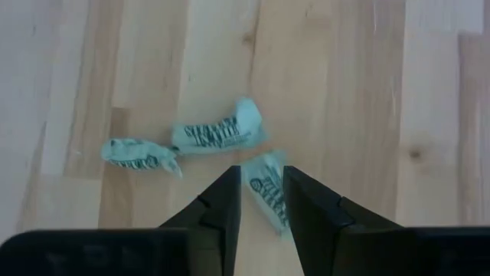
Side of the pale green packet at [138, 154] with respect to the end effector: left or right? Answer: Left
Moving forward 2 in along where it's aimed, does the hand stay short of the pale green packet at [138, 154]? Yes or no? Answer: No
